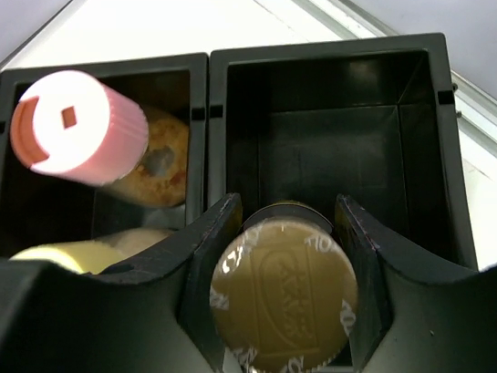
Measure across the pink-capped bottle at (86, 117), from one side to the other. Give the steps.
Real size ≈ 4.5 cm
Opposite edges: (52, 175), (106, 85)
Size in pixels = sqrt((106 - 52)^2 + (175 - 85)^2) = 105 px
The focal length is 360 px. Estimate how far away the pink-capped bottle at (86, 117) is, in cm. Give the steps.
Depth = focal length * real size / size in pixels = 360 * 4.5 / 105 = 15.4 cm
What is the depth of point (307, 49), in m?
0.183
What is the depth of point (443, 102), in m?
0.169
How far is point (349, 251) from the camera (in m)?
0.110
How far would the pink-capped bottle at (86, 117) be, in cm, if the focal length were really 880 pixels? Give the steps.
Depth = focal length * real size / size in pixels = 880 * 4.5 / 105 = 37.7 cm
